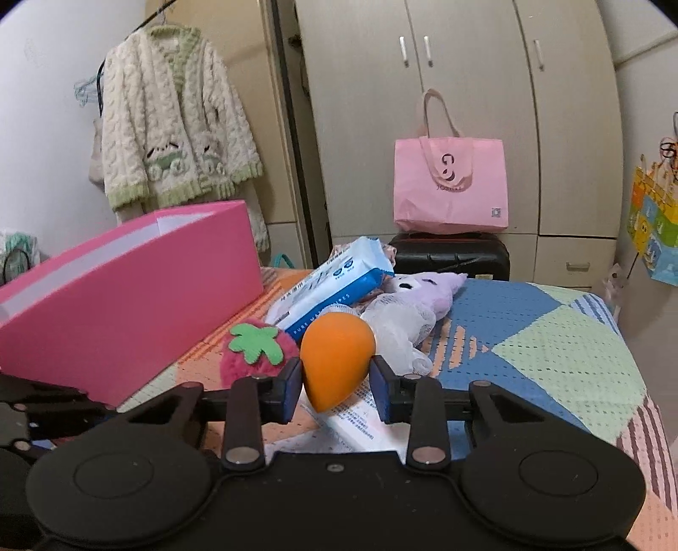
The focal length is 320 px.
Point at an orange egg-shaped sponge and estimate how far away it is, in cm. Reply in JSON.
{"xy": [337, 345], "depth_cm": 14.7}
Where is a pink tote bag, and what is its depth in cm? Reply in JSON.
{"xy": [448, 182], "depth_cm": 76.5}
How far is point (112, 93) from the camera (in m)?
0.589
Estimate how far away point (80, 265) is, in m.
0.313
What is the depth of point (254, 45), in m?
0.896
